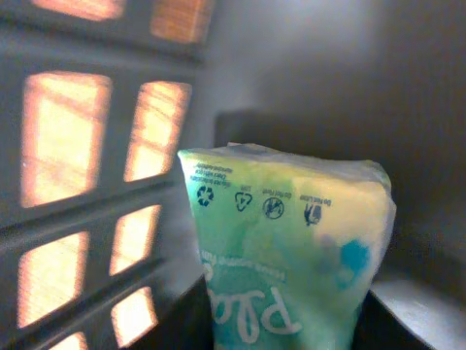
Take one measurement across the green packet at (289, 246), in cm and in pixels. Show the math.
Physical span ≈ 4.1 cm
Endpoints: (198, 246), (386, 246)
Span in pixels = 386 - 198 = 188 px
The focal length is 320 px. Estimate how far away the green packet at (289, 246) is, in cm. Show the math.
Distance from the camera = focal length * physical span / span in pixels = 320 * 4.1 / 188 = 7.0 cm
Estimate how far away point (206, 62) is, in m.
0.084
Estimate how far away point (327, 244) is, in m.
0.064
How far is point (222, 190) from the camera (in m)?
0.068
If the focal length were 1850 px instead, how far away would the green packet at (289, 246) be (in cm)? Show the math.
Distance from the camera = focal length * physical span / span in pixels = 1850 * 4.1 / 188 = 40.3 cm
